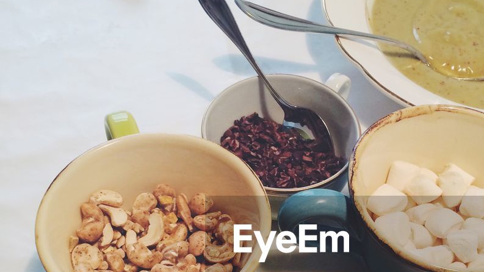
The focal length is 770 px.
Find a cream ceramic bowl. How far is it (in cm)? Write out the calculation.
Location: (136, 178)
Endpoints: (38, 216), (270, 221)
Size in pixels = √((270 − 38)² + (221 − 216)²) = 232 px
True size ≈ 11.5 cm
Distance = focal length × true size / size in pixels = 770 × 11.5 / 232 = 38.2 cm
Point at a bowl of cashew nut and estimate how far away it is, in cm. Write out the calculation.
Location: (152, 232)
Endpoints: (35, 236), (270, 227)
Size in pixels = √((270 − 35)² + (236 − 227)²) = 235 px
True size ≈ 11.8 cm
Distance = focal length × true size / size in pixels = 770 × 11.8 / 235 = 38.7 cm
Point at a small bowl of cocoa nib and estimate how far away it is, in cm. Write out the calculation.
Location: (279, 143)
Endpoints: (205, 113), (351, 149)
Size in pixels = √((351 − 205)² + (149 − 113)²) = 150 px
True size ≈ 8.6 cm
Distance = focal length × true size / size in pixels = 770 × 8.6 / 150 = 44.1 cm
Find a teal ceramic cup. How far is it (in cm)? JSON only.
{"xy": [436, 152], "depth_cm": 42.9}
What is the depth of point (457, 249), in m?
0.39
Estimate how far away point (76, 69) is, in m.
0.51
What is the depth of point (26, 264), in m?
0.42
